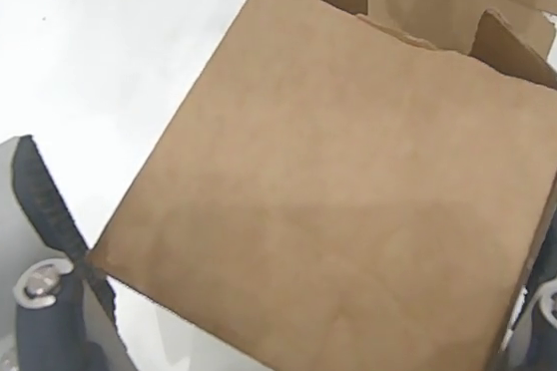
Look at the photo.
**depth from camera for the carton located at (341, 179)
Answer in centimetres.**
9.6 cm.

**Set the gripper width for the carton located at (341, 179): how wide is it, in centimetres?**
8.0 cm.

